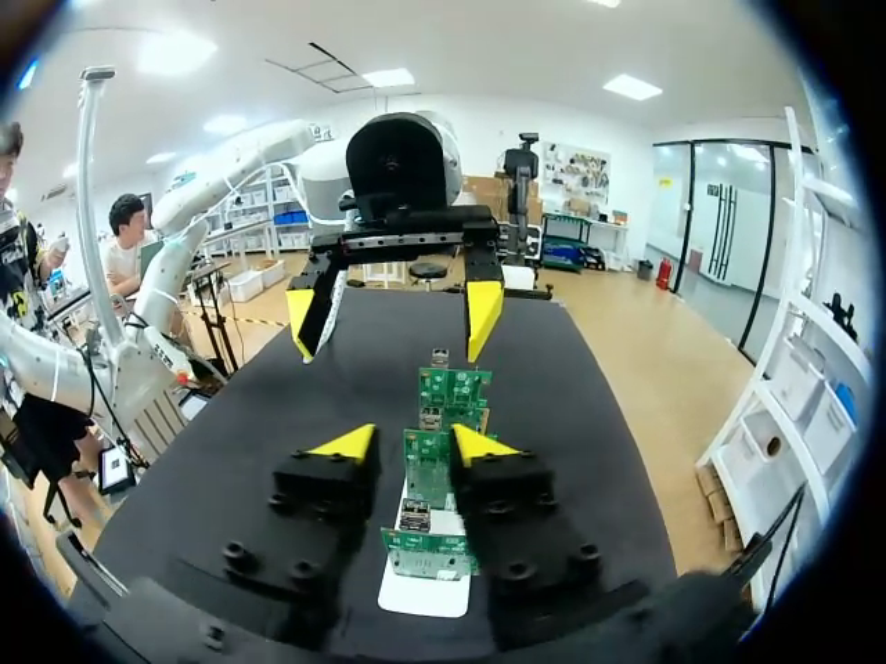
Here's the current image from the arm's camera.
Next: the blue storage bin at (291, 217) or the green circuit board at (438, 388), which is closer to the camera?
green circuit board

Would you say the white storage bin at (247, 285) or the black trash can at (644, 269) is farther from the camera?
black trash can

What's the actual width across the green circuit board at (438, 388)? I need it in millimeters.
56

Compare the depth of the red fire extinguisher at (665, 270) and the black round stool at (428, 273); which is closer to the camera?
black round stool

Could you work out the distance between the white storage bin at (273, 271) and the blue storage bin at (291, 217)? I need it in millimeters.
1358

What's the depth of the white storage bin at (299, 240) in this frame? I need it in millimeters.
4188

